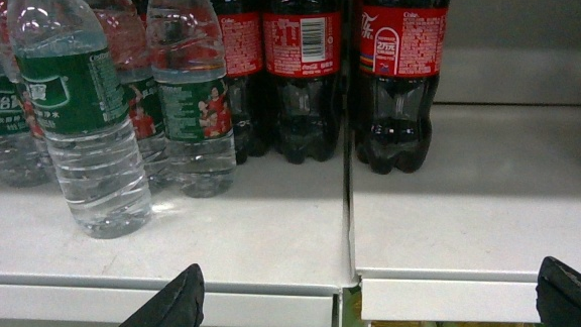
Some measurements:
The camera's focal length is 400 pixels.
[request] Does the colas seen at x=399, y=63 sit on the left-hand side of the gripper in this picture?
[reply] no
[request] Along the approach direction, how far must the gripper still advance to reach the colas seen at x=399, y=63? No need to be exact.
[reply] 29 centimetres
